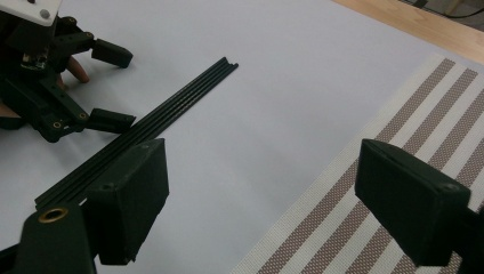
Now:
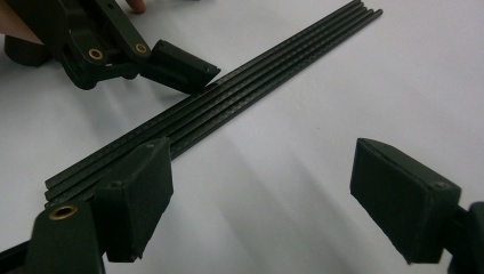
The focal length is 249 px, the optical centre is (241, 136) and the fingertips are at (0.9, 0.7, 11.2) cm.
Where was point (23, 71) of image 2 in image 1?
[8, 133]
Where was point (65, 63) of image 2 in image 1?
[40, 130]
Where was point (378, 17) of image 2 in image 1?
[236, 68]
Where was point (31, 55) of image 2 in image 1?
[11, 123]
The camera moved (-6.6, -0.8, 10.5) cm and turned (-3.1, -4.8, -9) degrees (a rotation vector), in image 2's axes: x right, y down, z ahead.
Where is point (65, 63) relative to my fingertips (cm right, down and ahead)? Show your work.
In image 1: (40, 130)
Lens distortion: small
With the camera's turn undone = (40, 130) rotated by (3.1, 4.8, 9) degrees = (75, 89)
Disparity in y = 89 - 63 = 26 px
Pixels from centre = 89 - 136 = -47 px
Depth = (focal length * move down - pixels from centre * move ahead) / disparity = (249 * (-0.8) - (-47) * 10.5) / 26 = (-199.2 - (-493.5)) / 26 = 294.3 / 26 = 11.3 cm
Right of the camera = (x - centre x) * depth / focal length = (65 - 241) * 11.3 / 249 = -8.0 cm
Down from the camera = (y - centre y) * depth / focal length = (63 - 136) * 11.3 / 249 = -3.3 cm
From the fingertips = (right, down, depth) - fingertips = (-8.0, -3.3, 11.3) - (0.9, 0.7, 11.2) = (-8.9, -4.0, 0.1) cm
Is that point where the fingertips would close? no
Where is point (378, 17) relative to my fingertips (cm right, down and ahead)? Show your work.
In image 1: (236, 68)
Lens distortion: small
With the camera's turn undone = (236, 68) rotated by (3.1, 4.8, 9) degrees = (269, 55)
Disparity in x = 269 - 378 = -109 px
Pixels from centre = 269 - 241 = 28 px
Depth = (focal length * move right - pixels from centre * move ahead) / disparity = (249 * (-6.6) - 28 * 10.5) / (-109) = (-1643.4 - 294) / (-109) = -1937.4 / (-109) = 17.8 cm
Right of the camera ≈ 9.9 cm
Down from the camera ≈ -8.6 cm
From the fingertips = (right, down, depth) - fingertips = (9.9, -8.6, 17.8) - (0.9, 0.7, 11.2) = (9.0, -9.3, 6.6) cm
Is that point where the fingertips would close? no
